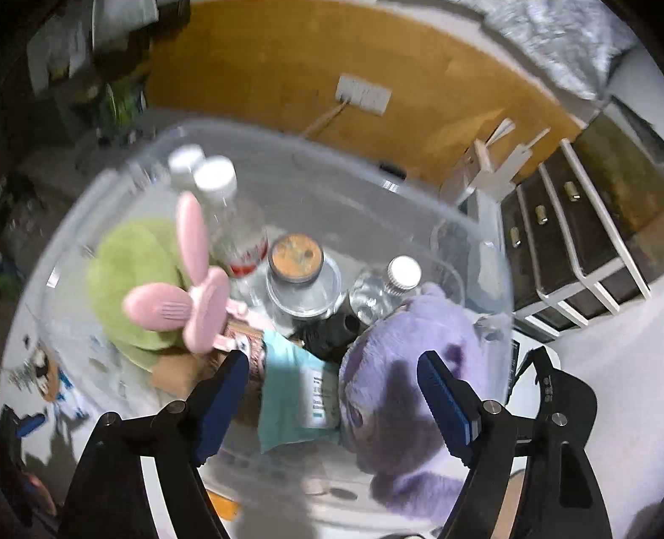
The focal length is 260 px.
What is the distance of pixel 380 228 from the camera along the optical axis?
0.29 metres

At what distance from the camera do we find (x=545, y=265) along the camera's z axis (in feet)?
1.20

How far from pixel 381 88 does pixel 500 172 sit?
441 mm

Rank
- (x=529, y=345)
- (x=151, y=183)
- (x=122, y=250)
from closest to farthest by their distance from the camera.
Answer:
1. (x=122, y=250)
2. (x=151, y=183)
3. (x=529, y=345)

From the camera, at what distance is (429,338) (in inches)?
5.45

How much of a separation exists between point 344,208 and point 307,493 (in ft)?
1.24

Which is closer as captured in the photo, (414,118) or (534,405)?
(534,405)

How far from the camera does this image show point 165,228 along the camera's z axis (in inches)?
7.06

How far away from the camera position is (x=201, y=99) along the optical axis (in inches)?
33.23

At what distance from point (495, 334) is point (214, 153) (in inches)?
13.23

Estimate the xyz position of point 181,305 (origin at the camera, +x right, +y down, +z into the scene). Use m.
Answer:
(-0.088, 0.020, 0.135)

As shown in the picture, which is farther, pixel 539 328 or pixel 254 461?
pixel 539 328

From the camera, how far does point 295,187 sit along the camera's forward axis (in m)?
0.29

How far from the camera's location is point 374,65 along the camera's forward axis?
0.61 m

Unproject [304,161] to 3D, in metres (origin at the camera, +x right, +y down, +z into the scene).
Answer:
(-0.029, -0.114, 0.259)

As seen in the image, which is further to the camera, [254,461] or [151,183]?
[254,461]

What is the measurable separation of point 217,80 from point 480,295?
3.669 ft

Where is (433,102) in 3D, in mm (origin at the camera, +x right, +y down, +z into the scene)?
(310, -526, 645)

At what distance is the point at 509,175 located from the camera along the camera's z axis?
549mm

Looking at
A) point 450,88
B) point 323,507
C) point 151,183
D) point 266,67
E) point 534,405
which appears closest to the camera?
point 151,183

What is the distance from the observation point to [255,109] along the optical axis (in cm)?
84.7

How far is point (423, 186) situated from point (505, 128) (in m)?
0.38

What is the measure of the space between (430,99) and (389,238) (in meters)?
0.65
